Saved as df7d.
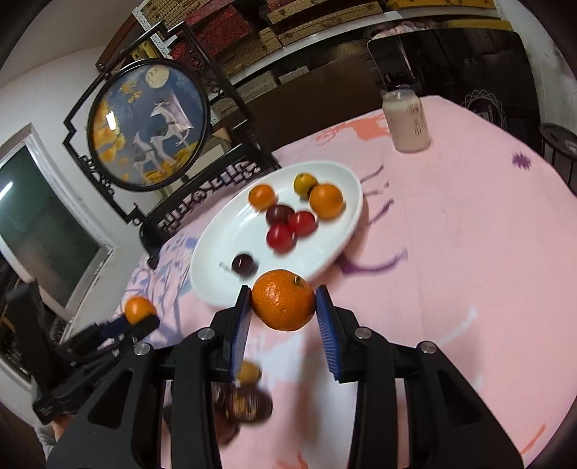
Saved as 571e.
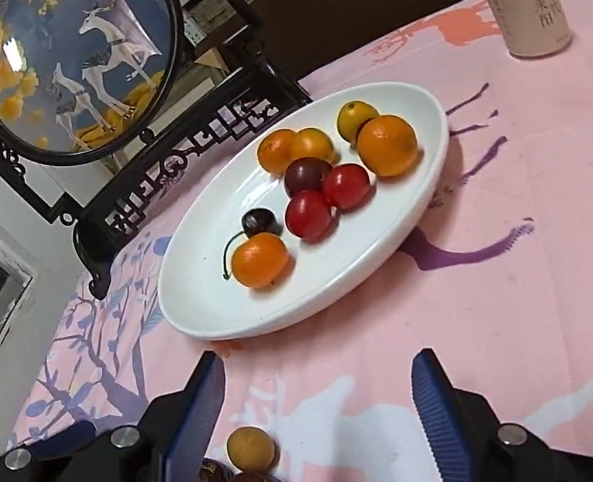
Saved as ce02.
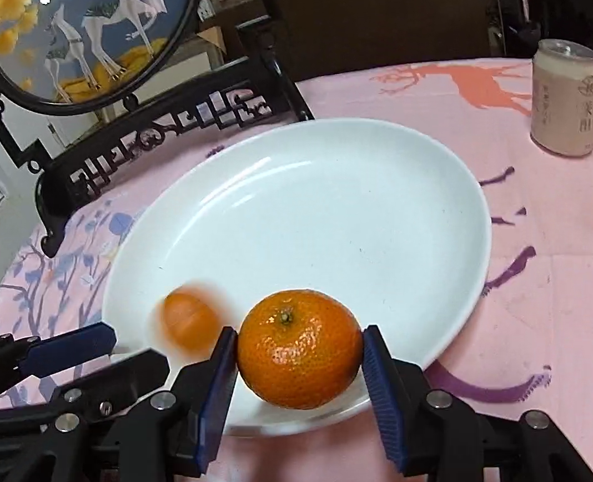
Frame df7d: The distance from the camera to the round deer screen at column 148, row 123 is 37 centimeters.
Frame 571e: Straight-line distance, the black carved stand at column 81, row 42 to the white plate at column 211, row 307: 38 centimeters.
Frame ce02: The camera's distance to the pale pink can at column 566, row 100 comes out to 18 centimeters.
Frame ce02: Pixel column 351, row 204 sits 25 centimeters from the camera.
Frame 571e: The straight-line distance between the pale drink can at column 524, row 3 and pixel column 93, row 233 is 59 centimeters.
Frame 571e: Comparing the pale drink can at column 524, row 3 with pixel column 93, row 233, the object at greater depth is pixel column 93, row 233.
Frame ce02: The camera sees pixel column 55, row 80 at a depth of 31 centimeters.
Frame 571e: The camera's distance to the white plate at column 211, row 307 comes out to 29 centimeters.
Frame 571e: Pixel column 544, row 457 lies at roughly 6 centimeters from the camera.
